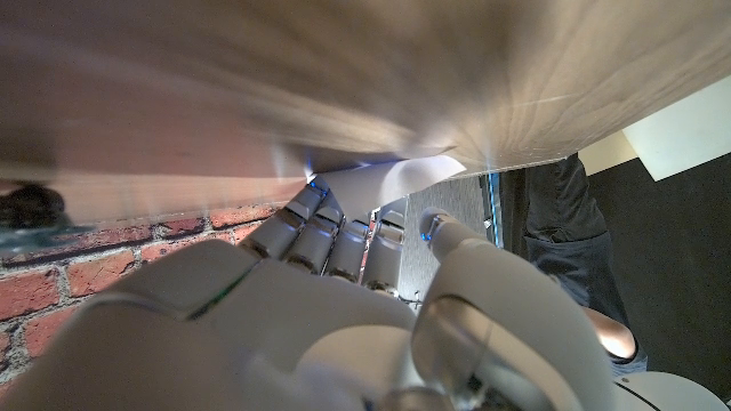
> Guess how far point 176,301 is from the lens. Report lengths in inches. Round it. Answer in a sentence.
The depth is 2 inches.
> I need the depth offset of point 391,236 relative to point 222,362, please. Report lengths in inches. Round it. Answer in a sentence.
It's 3 inches deeper.
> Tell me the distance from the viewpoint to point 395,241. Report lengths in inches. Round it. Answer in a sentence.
That's 5 inches.
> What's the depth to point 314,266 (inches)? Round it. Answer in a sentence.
The camera is 4 inches from point 314,266.
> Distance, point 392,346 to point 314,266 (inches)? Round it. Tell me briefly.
Straight line: 2 inches.
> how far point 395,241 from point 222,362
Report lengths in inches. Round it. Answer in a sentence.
It's about 4 inches.
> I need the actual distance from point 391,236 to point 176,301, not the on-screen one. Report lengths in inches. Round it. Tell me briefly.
Around 4 inches, point to point.
